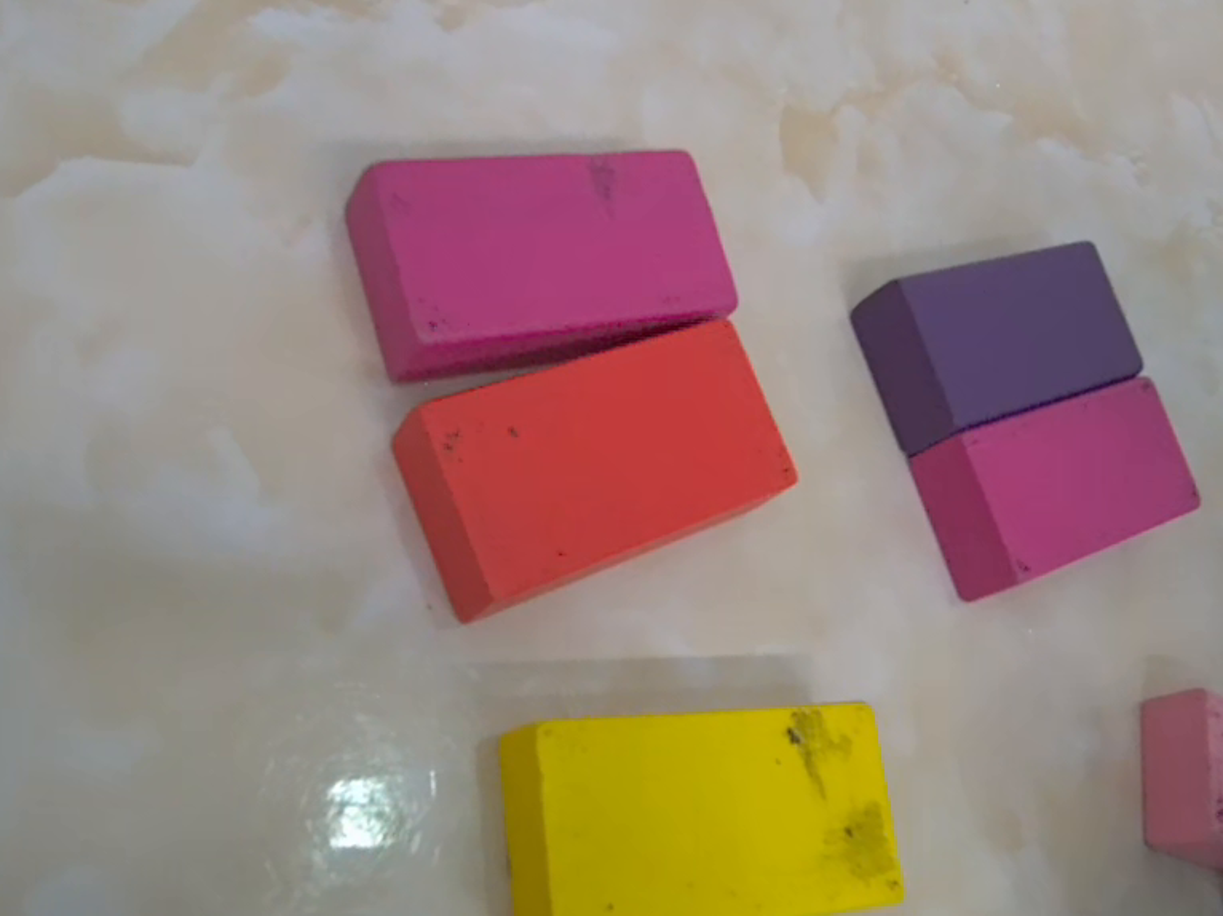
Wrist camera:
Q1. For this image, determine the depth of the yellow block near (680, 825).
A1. 15.4 centimetres

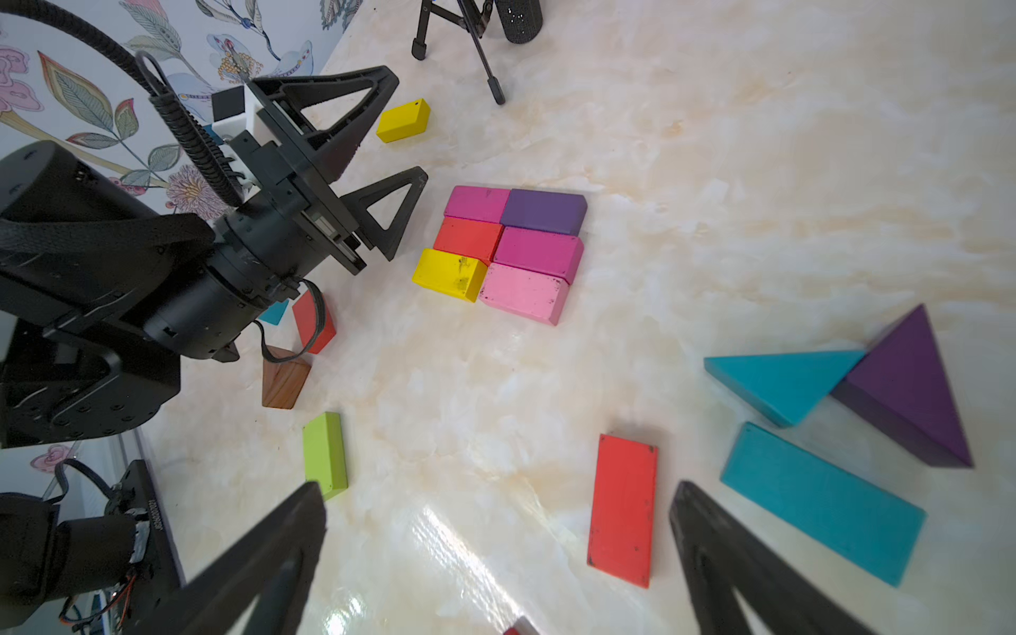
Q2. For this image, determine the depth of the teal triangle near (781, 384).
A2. 15.5 centimetres

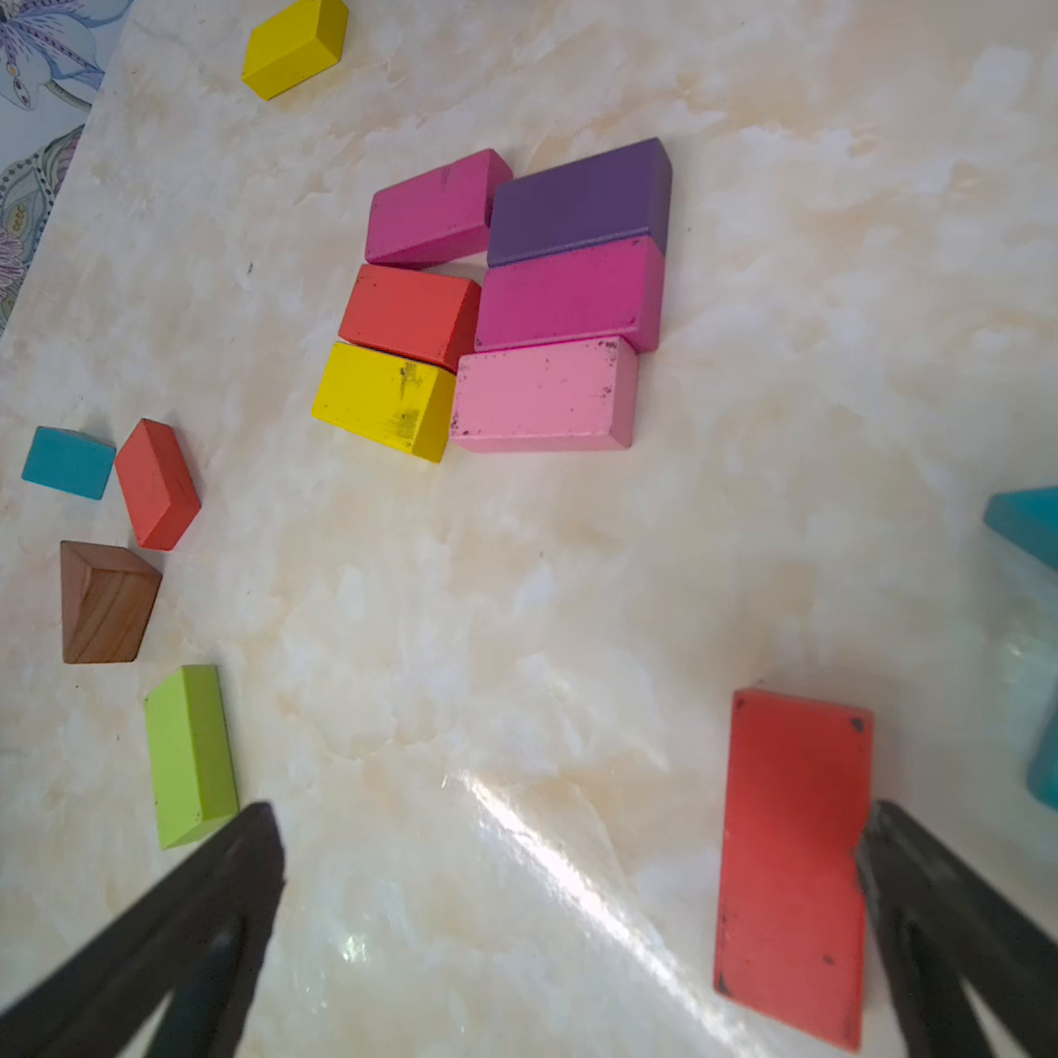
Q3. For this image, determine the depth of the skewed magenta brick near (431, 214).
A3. 22.2 centimetres

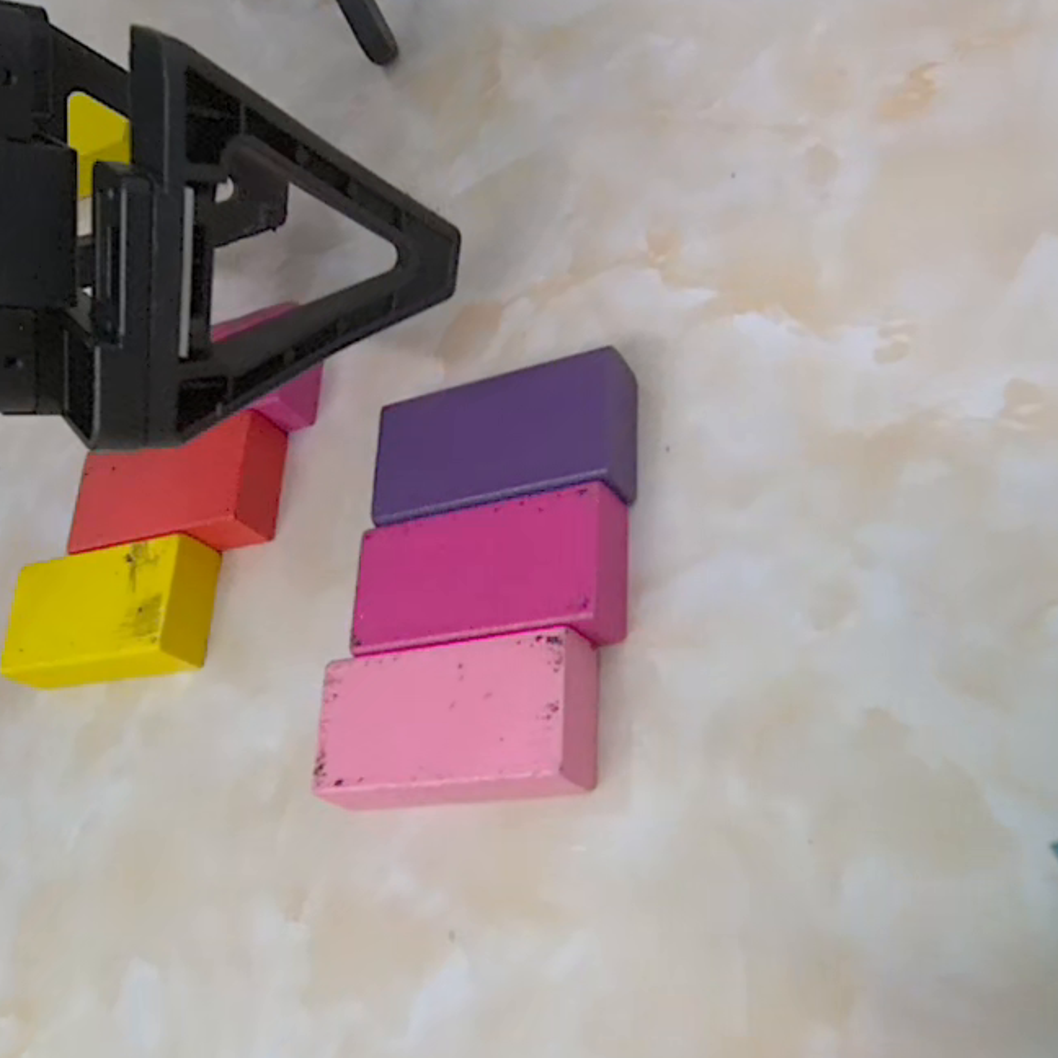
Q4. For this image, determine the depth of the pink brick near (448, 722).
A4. 22.2 centimetres

